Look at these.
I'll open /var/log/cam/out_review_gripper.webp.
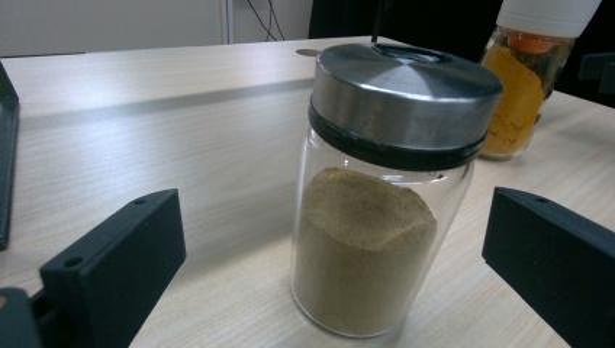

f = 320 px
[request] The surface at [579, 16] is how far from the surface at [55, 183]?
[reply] around 0.487 m
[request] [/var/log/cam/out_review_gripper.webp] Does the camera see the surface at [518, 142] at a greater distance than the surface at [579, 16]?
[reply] yes
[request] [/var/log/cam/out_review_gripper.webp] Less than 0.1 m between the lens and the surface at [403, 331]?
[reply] no
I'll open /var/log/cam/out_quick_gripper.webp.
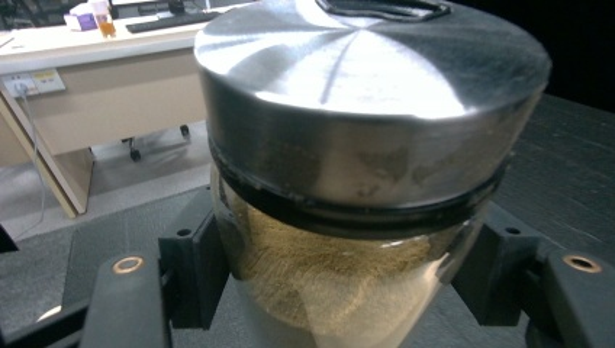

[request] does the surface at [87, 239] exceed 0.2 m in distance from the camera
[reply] yes
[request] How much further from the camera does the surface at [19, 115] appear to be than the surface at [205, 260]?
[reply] around 1.045 m
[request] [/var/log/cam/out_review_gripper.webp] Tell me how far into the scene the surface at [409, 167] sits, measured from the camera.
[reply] around 0.120 m
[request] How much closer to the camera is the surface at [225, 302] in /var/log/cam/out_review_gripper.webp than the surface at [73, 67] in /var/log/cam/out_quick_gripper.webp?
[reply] 0.923 m
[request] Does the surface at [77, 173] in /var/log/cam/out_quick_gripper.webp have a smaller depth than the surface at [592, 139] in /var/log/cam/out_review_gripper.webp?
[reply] no
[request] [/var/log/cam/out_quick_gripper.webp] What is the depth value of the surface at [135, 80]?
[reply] around 1.223 m
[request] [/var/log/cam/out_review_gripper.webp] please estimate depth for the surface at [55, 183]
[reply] around 0.263 m
